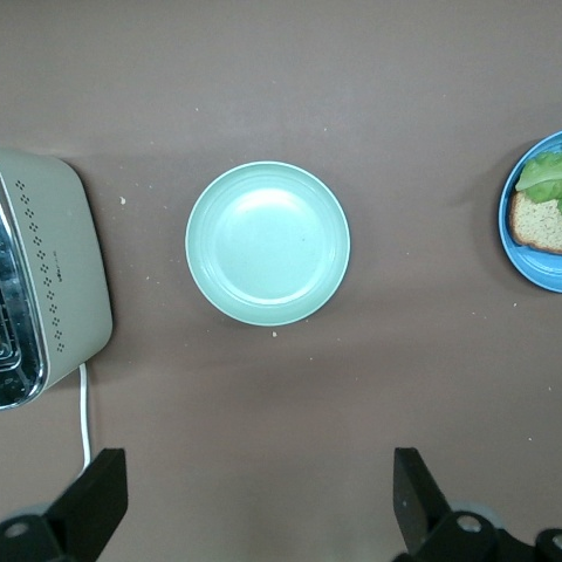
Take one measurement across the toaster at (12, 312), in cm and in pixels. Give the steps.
Actual span ≈ 24.2 cm
Edges: (12, 150), (12, 406)
Apparent span = 406 − 150 = 256 px
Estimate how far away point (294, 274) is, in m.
0.57
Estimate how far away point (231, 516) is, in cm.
63.7
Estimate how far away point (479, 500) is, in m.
0.63
